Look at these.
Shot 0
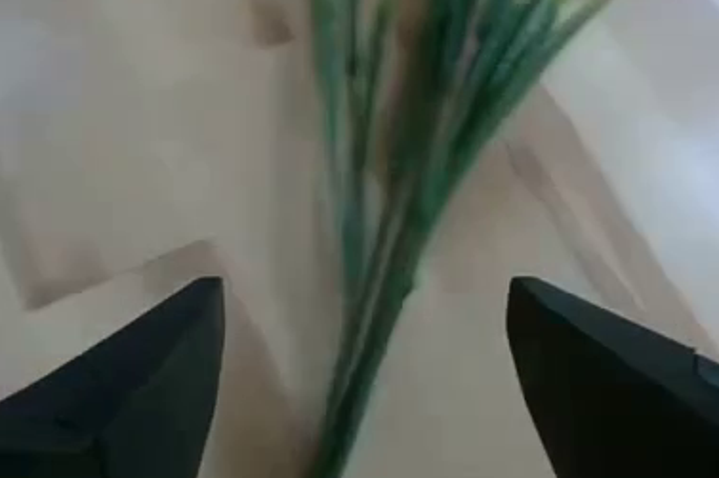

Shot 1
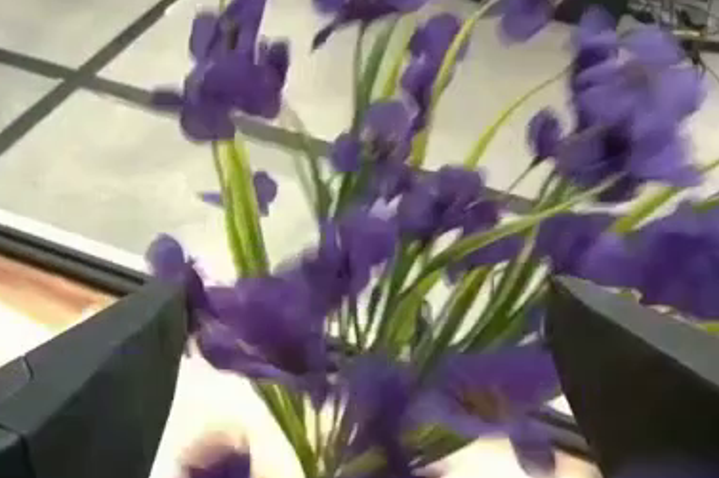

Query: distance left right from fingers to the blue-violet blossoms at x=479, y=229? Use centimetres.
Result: Right 3.7 cm
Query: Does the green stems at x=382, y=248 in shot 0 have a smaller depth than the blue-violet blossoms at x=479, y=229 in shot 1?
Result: Yes
